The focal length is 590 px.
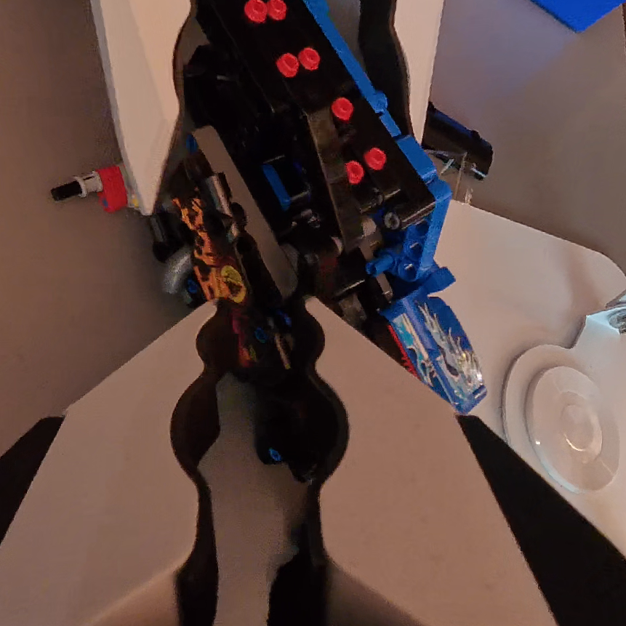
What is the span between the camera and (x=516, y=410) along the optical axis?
0.277 meters

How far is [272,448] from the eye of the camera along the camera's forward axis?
19.2cm

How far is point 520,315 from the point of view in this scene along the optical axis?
31.1 cm

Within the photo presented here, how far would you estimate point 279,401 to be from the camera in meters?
0.176

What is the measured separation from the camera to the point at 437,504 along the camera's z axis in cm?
7.9

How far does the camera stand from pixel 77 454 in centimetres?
8.2
